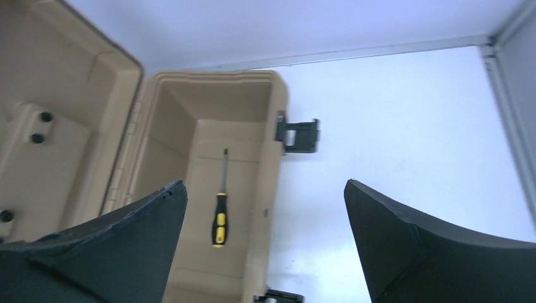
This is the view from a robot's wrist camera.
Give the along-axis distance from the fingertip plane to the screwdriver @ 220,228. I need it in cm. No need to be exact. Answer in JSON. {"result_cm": 13}
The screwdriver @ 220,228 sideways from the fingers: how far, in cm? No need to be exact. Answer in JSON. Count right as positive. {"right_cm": -9}
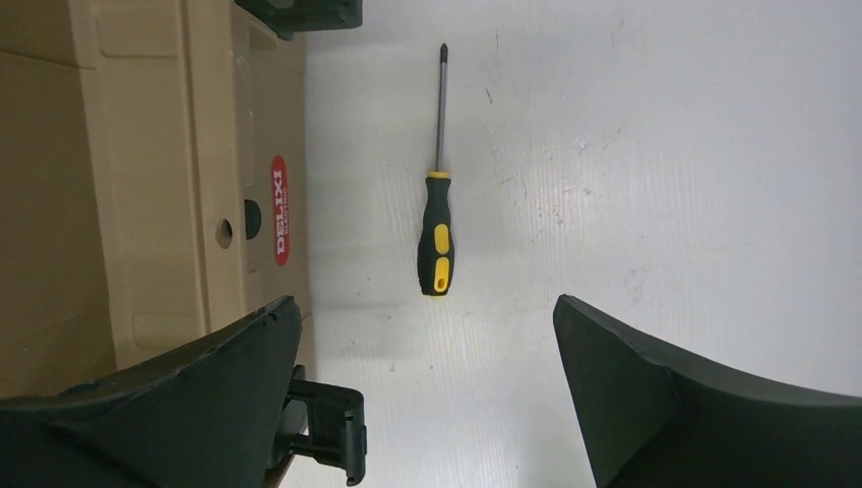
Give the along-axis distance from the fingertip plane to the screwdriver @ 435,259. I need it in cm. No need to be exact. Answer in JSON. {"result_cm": 13}
